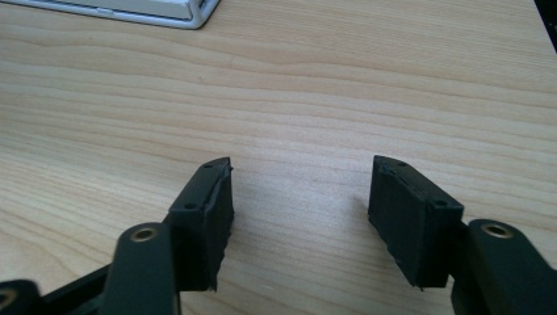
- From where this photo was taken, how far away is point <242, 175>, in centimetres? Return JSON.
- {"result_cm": 11.8}
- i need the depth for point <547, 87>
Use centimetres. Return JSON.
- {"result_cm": 14.5}
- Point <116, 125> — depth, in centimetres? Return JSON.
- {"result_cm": 13.2}
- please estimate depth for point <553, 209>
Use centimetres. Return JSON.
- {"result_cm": 11.1}
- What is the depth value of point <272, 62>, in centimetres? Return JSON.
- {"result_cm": 15.4}
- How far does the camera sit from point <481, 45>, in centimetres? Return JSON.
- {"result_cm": 16.2}
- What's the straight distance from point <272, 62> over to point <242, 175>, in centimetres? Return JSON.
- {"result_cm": 7.0}
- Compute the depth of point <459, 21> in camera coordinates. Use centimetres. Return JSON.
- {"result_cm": 17.3}
